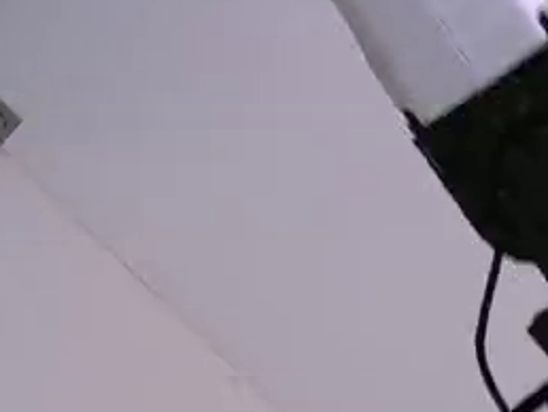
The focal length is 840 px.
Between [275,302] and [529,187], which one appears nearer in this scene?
[529,187]

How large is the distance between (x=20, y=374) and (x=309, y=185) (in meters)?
0.321

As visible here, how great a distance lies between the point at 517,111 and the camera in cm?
25.3

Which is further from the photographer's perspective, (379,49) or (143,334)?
(143,334)

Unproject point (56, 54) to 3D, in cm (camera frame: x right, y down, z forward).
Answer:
(-20.4, -14.1, 85.0)

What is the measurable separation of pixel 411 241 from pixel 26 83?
40.5 centimetres

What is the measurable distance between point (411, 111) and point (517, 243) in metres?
0.054

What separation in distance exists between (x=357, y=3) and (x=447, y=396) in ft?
2.229

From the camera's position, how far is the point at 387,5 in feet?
0.850

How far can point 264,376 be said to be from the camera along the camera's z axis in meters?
0.900

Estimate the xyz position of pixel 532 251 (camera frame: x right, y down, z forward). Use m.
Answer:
(0.083, 0.014, 0.261)

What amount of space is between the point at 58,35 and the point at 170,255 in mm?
235

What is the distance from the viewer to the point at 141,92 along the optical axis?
0.842 meters

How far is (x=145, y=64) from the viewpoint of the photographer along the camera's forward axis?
2.733ft

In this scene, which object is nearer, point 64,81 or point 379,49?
point 379,49

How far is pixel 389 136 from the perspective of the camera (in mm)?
801

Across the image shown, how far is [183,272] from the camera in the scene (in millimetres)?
885

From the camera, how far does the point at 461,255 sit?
2.690ft

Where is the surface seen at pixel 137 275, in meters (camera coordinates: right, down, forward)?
(-0.142, 0.074, 0.898)

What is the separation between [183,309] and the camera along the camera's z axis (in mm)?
897

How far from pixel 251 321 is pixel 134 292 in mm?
123
